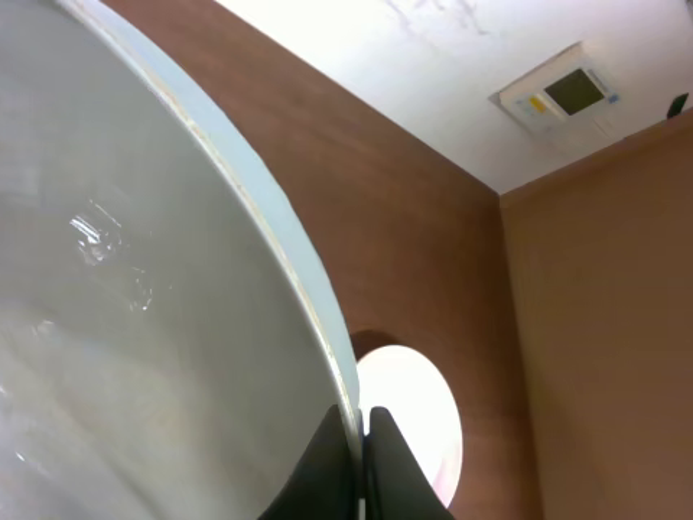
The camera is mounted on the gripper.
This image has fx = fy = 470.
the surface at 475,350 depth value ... 666 millimeters
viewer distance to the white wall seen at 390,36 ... 580 millimeters
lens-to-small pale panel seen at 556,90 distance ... 646 millimeters
